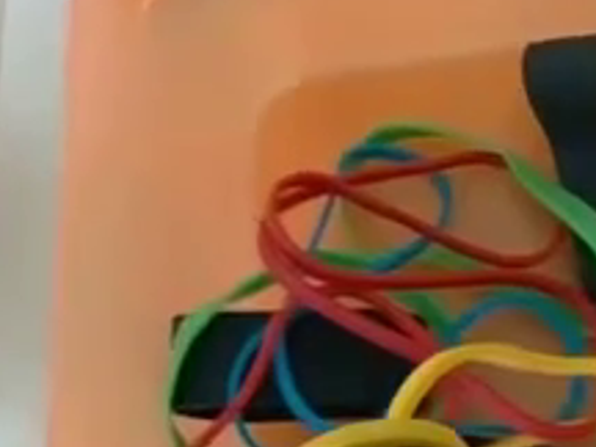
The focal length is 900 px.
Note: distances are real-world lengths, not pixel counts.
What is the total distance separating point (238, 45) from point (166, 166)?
0.119 feet

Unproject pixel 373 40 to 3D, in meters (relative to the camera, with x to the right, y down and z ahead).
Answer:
(0.018, -0.044, 0.223)

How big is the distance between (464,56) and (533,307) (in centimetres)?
6.5

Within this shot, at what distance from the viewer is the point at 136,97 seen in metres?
0.24

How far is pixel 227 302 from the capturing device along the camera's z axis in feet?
0.57

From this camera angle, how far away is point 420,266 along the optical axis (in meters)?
0.19

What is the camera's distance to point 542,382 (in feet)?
0.60

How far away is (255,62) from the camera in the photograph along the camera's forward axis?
9.15 inches

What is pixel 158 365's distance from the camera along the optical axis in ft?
0.71

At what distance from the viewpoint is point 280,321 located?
0.17m

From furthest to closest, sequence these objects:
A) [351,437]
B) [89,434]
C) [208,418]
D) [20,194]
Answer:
[20,194]
[89,434]
[208,418]
[351,437]

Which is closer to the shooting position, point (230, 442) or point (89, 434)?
point (230, 442)

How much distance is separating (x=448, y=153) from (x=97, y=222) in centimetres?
9.2

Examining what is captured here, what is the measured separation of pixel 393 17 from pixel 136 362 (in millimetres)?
105

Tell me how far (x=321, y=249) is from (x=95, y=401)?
0.226 ft

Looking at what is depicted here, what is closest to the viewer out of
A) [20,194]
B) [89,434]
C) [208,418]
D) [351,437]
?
[351,437]

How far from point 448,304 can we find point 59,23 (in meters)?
0.14

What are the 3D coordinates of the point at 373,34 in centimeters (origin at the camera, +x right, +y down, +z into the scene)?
(1.8, -4.5, 22.4)

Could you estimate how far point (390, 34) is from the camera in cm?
22.3

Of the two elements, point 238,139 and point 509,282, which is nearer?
point 509,282

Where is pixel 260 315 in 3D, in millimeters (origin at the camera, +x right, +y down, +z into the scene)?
(-7, 18, 171)

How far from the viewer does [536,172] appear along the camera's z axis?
7.49 inches
